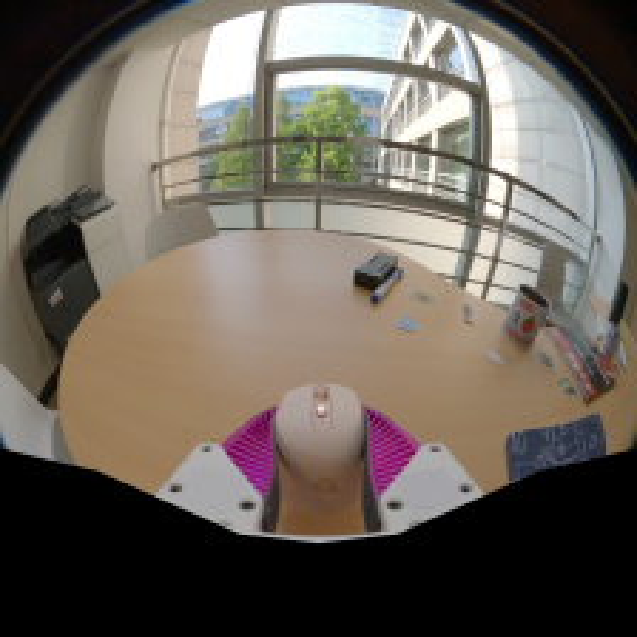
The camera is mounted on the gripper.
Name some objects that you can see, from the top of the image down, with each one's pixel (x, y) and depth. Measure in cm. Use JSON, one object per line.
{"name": "white chair", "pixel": [180, 226], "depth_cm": 96.4}
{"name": "black box", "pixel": [376, 268], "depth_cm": 44.3}
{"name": "blue marker pen", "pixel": [396, 274], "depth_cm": 47.3}
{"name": "small sticker", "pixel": [427, 300], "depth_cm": 42.2}
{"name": "white printed mug", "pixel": [527, 311], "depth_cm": 28.7}
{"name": "small sticker", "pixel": [467, 311], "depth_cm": 39.5}
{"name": "small sticker", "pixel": [408, 322], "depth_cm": 36.6}

